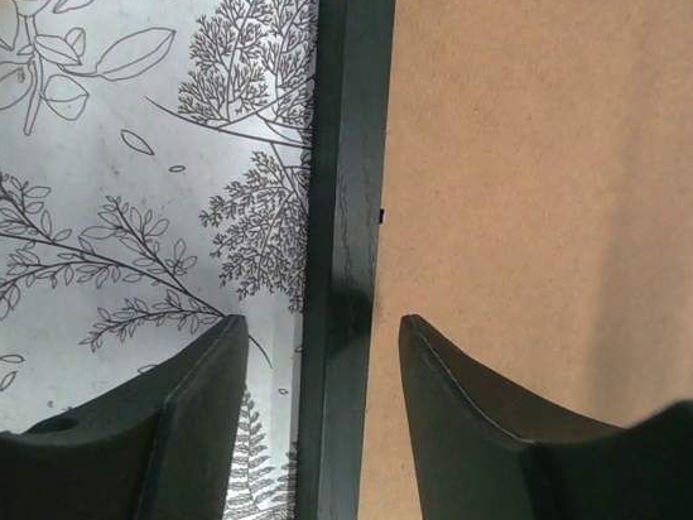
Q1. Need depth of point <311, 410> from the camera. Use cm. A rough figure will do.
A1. 16 cm

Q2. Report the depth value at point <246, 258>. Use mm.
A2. 149 mm

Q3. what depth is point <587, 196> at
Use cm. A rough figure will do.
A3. 20 cm

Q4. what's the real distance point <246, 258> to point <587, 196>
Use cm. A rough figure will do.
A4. 13 cm

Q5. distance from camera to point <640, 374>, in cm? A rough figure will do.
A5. 25 cm

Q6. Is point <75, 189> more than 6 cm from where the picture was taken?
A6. yep

